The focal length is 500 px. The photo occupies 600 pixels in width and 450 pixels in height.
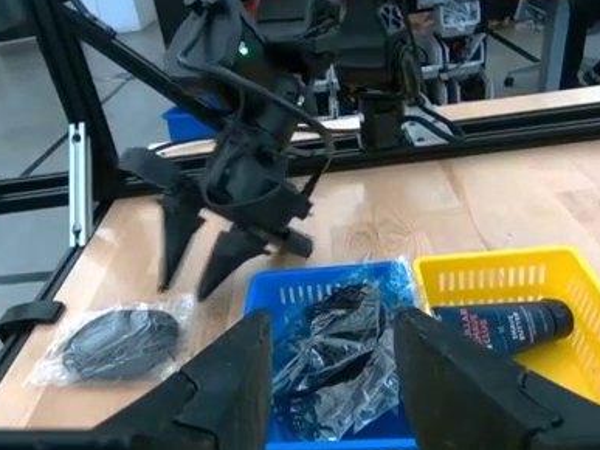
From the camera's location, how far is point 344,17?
549 millimetres

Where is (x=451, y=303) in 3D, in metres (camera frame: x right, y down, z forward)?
(0.112, 0.058, 0.375)

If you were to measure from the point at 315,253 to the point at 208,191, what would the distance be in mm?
134

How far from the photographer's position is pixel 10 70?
4993mm

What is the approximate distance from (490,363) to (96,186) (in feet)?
2.065

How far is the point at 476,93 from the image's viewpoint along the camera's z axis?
7.372 ft

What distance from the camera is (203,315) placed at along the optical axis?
0.433m

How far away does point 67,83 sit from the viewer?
22.48 inches

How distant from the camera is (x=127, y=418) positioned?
59mm

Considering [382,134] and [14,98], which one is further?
[14,98]

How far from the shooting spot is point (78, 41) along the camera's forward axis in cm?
56.3

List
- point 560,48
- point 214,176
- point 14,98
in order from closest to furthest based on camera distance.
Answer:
1. point 214,176
2. point 560,48
3. point 14,98

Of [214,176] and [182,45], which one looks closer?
[182,45]

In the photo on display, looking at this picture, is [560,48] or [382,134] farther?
[560,48]

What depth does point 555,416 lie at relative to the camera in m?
0.061

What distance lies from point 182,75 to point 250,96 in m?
0.054

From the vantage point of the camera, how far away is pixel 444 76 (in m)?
2.187

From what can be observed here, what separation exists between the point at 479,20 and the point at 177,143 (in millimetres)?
1738

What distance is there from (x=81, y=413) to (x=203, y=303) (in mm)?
135

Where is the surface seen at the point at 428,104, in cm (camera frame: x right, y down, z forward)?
(16.5, -15.5, 65.7)

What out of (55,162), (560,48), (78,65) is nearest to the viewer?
(78,65)

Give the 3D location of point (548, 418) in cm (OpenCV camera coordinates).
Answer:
(3.0, 2.3, 6.1)

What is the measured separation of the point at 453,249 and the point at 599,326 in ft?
0.547
